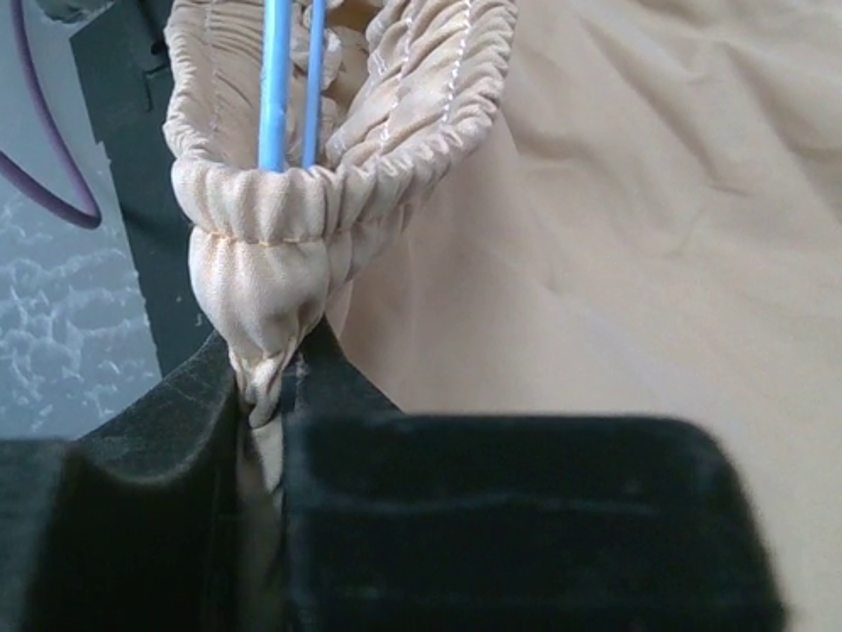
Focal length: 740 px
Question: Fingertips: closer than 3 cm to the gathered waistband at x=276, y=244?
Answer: no

